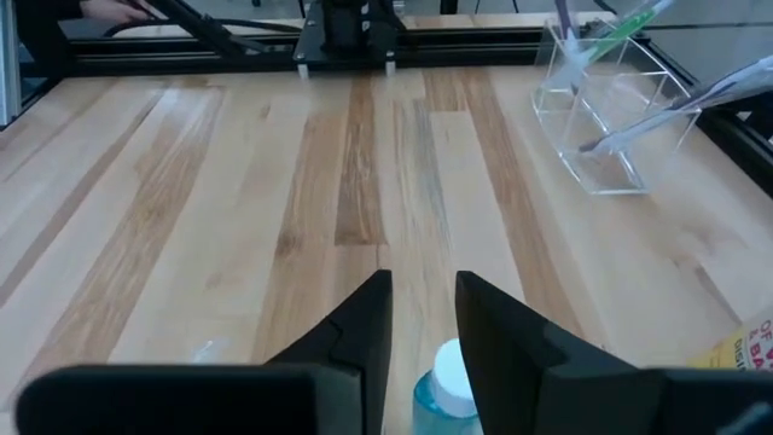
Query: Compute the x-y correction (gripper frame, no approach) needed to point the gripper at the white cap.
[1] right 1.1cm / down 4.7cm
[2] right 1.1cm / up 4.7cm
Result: 1
